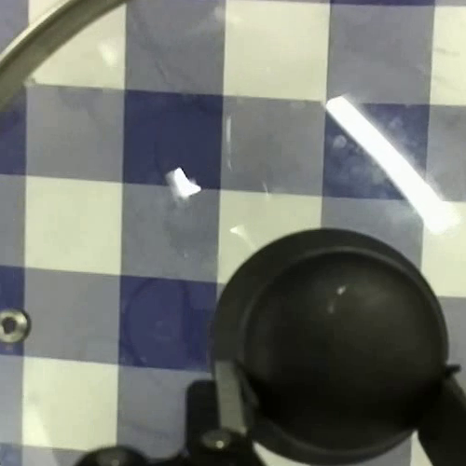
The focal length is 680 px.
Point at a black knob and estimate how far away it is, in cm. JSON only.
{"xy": [342, 318], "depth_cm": 15.6}
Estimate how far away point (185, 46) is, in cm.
30.1
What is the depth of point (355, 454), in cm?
16.0
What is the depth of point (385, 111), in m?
0.296
